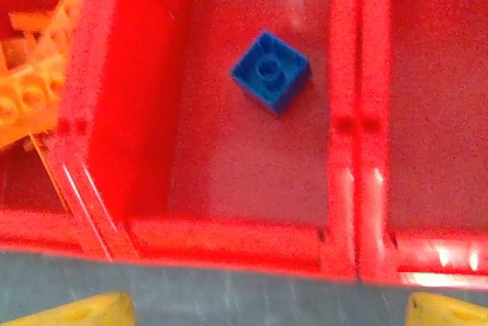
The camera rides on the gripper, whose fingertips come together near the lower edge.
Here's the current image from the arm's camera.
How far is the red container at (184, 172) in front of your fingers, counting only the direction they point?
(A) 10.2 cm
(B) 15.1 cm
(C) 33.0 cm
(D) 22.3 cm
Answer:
B
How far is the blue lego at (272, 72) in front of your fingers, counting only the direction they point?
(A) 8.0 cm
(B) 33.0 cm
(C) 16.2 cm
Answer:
C
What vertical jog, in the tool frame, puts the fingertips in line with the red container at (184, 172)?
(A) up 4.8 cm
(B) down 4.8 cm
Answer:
B
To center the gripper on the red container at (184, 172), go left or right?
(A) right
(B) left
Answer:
B
